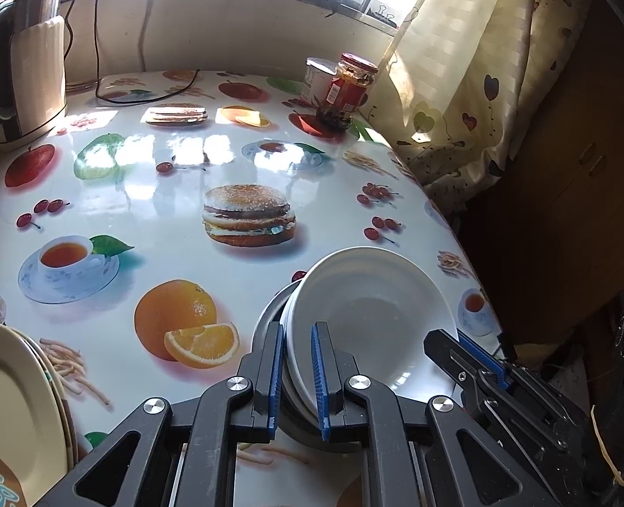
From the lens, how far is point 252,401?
73 mm

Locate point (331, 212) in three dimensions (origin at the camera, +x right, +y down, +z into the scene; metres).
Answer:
(0.023, -0.046, 0.304)

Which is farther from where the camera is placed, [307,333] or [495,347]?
[495,347]

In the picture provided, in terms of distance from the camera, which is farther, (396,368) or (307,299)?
(396,368)

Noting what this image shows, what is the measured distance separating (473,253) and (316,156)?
828mm

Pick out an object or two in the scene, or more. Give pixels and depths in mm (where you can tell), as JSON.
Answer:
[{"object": "red-labelled jar", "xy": [352, 87], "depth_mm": 370}, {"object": "printed tablecloth", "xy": [155, 212], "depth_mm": 220}, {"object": "metal bowl", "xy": [272, 318]}, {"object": "electric kettle", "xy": [23, 71]}]

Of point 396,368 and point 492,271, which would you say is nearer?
point 396,368

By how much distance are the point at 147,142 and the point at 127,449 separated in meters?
0.33

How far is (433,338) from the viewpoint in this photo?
0.489ft

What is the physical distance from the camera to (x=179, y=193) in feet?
0.80

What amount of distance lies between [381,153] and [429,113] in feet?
0.65

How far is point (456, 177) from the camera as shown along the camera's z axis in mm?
572

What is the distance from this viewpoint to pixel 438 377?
14.4 centimetres

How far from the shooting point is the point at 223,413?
62 millimetres

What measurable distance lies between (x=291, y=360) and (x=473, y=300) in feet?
1.01

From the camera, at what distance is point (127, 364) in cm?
14.4

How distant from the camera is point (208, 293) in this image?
199mm

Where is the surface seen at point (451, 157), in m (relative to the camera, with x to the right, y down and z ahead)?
(0.357, -0.246, 0.593)
